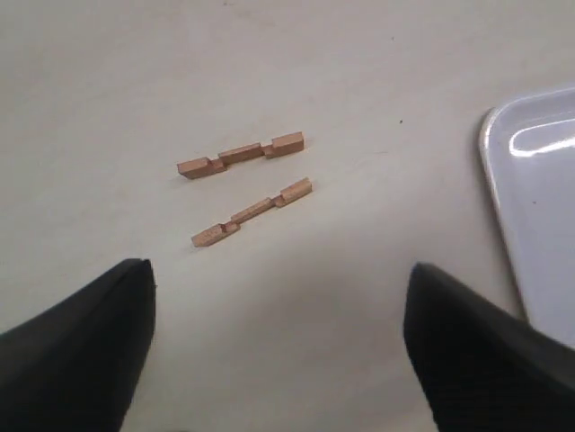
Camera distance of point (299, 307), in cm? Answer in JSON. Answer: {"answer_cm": 26.4}
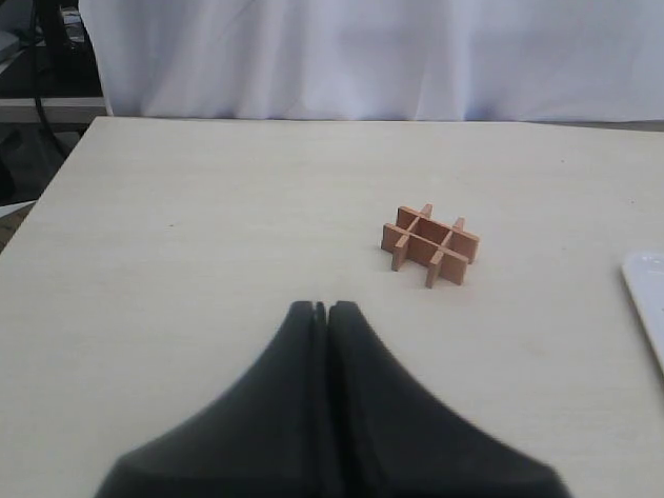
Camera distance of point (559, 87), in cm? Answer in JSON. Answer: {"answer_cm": 66.3}
